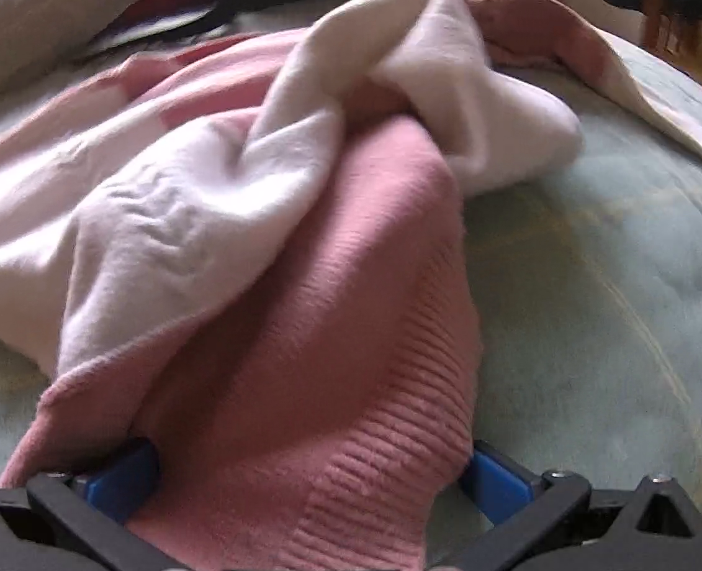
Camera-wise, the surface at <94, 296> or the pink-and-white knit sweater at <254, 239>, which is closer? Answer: surface at <94, 296>
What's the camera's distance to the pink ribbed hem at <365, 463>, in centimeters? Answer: 11.7
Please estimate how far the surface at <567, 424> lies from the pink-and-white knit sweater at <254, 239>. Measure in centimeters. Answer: 12.2
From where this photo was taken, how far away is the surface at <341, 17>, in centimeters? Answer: 21.6
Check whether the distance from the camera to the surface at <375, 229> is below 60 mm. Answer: No
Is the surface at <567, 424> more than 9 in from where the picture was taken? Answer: No
